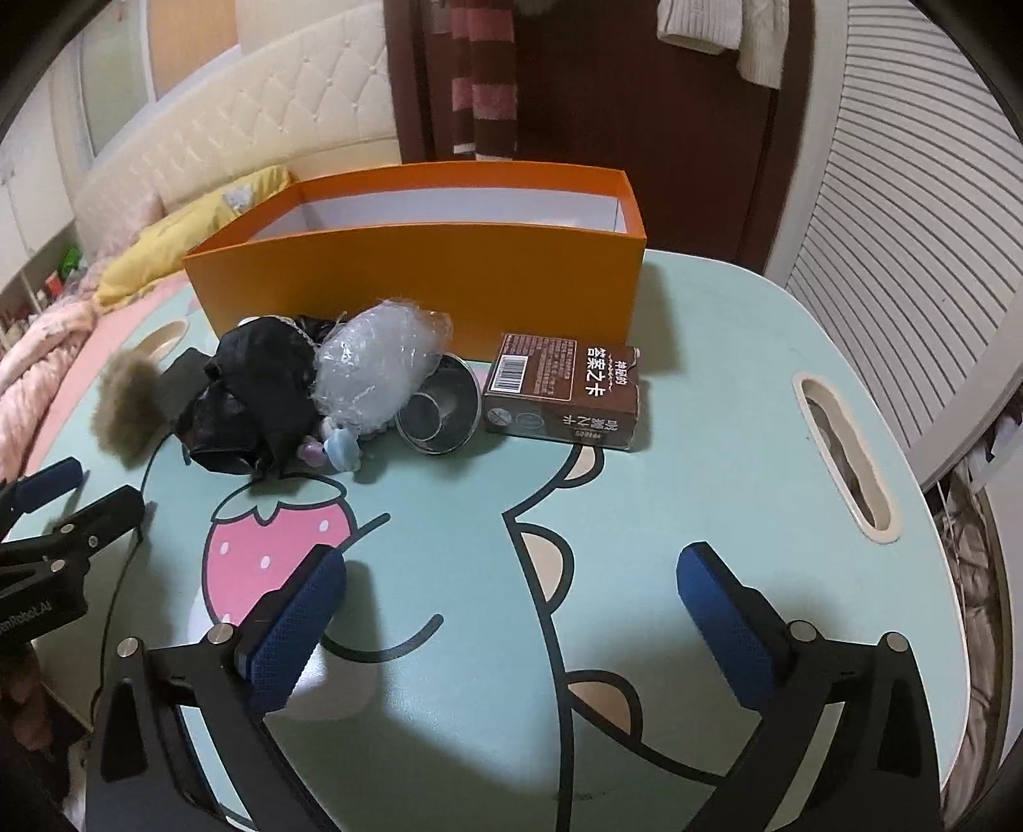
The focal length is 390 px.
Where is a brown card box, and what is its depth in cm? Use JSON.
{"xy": [548, 388], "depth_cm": 13.5}
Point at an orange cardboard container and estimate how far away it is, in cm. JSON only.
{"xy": [506, 246], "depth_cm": 12.8}
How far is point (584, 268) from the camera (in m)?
0.130
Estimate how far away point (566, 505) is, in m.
0.127
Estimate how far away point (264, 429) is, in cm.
11.1
